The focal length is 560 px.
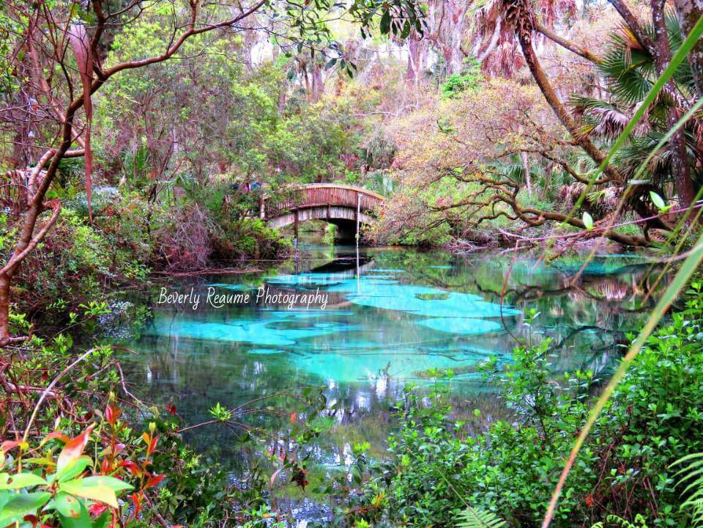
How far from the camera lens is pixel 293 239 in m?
23.6

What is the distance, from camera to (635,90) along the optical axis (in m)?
9.49

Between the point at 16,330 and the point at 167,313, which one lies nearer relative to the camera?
the point at 16,330

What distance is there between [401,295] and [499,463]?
9.77 meters

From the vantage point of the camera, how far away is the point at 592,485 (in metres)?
2.99

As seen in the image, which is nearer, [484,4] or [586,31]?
[484,4]

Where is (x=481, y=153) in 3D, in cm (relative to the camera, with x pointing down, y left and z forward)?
(-272, -321, 1378)

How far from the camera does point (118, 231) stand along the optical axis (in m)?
11.3

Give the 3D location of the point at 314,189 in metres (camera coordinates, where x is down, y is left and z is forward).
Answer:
(-2.94, 1.46, 22.09)

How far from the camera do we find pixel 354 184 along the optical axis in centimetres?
3275

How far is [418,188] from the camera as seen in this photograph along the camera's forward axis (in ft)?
48.8

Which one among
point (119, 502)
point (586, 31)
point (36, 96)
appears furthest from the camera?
point (586, 31)

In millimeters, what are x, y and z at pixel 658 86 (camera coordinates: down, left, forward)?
(-114, -199, 361)

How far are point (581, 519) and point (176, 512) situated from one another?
6.77 feet

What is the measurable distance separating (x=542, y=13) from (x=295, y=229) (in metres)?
12.4

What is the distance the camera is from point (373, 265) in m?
19.1

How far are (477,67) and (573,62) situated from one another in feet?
37.4

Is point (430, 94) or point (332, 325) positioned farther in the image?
point (430, 94)

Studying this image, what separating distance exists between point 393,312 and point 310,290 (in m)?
3.16

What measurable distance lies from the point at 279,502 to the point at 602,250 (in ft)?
73.1

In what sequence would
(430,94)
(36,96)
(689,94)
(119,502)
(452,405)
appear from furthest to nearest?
(430,94) > (689,94) > (452,405) > (36,96) > (119,502)

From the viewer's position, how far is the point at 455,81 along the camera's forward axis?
85.6 ft

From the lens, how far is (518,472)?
3.24 meters
